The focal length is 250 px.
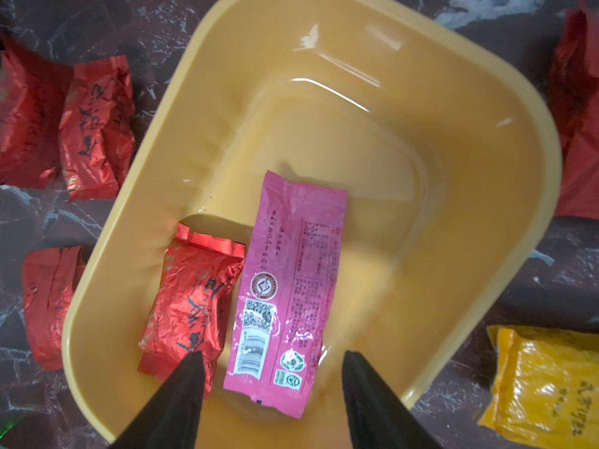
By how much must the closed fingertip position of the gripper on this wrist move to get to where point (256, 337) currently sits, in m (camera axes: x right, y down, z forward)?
(-0.015, 0.012, 0.051)

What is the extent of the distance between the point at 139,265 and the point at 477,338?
223 mm

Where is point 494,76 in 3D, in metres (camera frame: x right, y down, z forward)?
(0.072, -0.052, 0.103)

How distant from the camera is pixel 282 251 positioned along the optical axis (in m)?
0.15

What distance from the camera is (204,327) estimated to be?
15.6 centimetres

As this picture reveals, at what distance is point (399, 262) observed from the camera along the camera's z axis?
169 millimetres

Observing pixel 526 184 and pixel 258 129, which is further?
pixel 258 129

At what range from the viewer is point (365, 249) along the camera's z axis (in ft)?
0.56

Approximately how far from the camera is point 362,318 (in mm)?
173

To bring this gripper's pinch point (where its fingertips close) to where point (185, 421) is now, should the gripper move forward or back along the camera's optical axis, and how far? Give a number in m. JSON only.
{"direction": "back", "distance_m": 0.021}

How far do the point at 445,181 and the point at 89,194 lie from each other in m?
0.23

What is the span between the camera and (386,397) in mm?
74

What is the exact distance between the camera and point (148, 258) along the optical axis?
0.16 meters

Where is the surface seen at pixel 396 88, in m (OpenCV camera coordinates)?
(0.050, -0.067, 0.139)

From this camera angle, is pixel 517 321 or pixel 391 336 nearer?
pixel 391 336

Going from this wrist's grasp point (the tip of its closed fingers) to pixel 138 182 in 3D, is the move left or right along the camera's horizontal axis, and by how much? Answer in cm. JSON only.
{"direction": "left", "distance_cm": 7.2}

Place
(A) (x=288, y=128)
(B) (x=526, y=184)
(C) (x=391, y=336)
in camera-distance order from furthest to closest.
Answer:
1. (A) (x=288, y=128)
2. (C) (x=391, y=336)
3. (B) (x=526, y=184)

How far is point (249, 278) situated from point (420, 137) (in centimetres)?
12.8

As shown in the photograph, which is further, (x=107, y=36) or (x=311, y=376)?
(x=107, y=36)

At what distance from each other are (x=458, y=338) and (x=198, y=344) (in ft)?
0.45

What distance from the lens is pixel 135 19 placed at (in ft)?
0.58

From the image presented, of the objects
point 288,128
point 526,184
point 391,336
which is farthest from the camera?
point 288,128

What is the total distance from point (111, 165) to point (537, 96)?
0.22 meters

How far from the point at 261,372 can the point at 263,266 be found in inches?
2.38

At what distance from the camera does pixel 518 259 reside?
0.350ft

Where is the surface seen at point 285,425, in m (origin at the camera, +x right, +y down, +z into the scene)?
(-0.011, 0.131, 0.178)

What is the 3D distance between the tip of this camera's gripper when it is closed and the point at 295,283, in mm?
53
